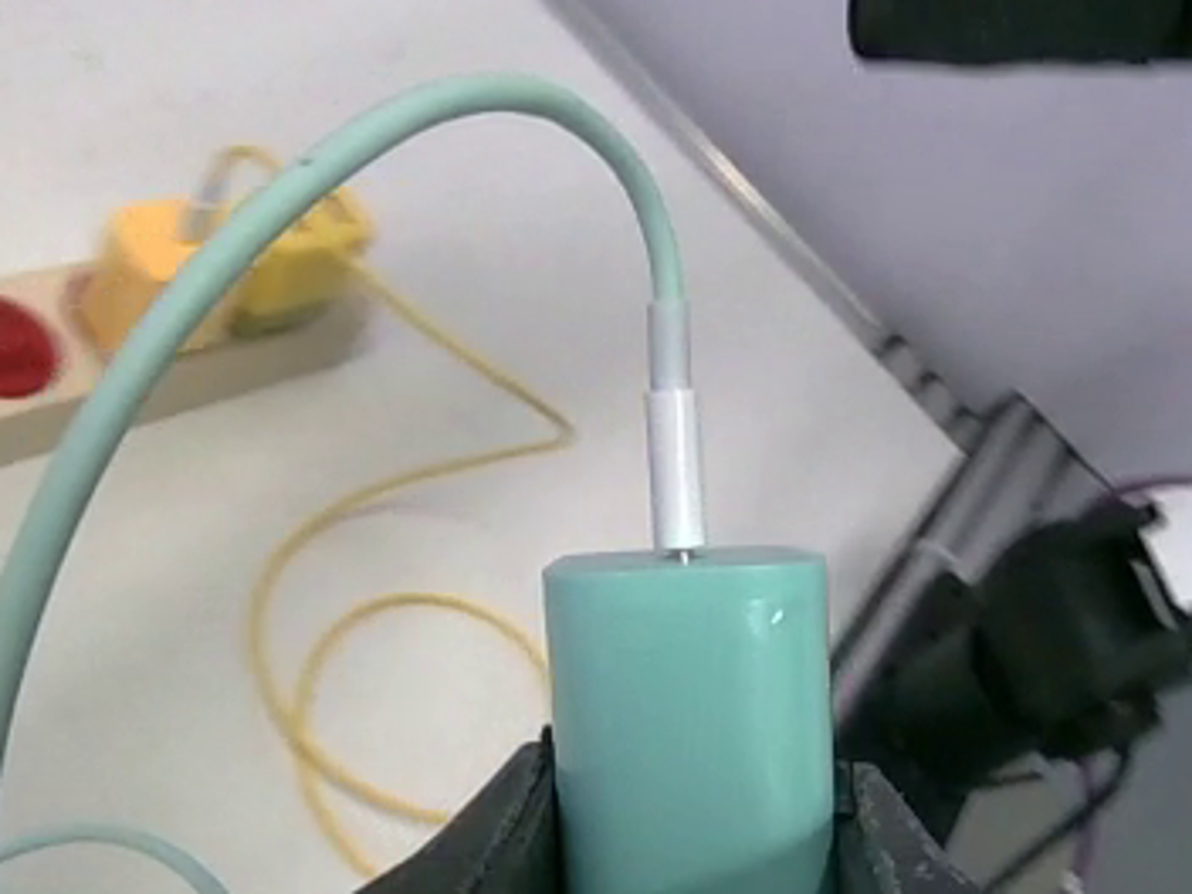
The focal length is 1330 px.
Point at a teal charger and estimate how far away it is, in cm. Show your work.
Position in the image: (692, 655)
Opposite edges: (555, 787), (829, 777)
Apparent size = √((829 - 555)² + (787 - 777)²) = 274 px
Physical size ≈ 2.7 cm
Depth = focal length × physical size / apparent size = 1330 × 2.7 / 274 = 13.1 cm
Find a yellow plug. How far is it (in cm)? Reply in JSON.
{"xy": [303, 272], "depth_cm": 43.2}
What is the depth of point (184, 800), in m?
0.392
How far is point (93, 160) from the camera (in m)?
0.476
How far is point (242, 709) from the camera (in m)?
0.416
